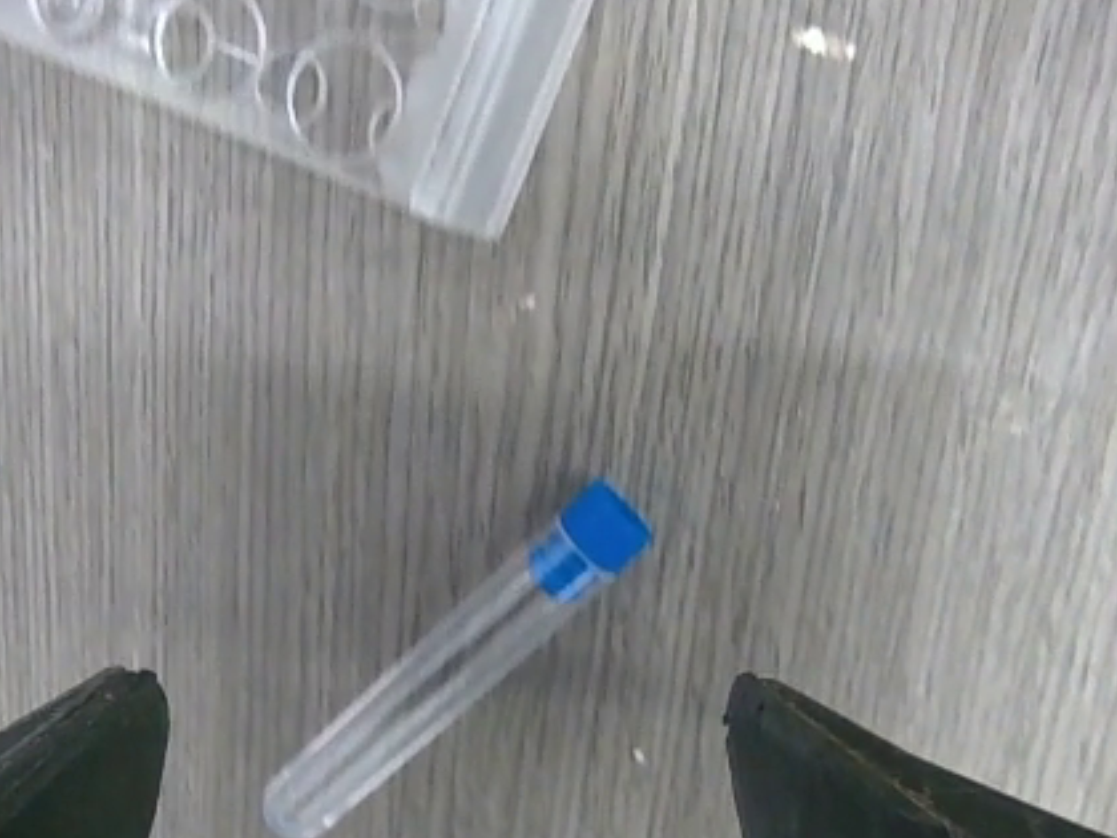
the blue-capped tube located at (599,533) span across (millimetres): 14
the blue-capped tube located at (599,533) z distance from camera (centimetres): 16
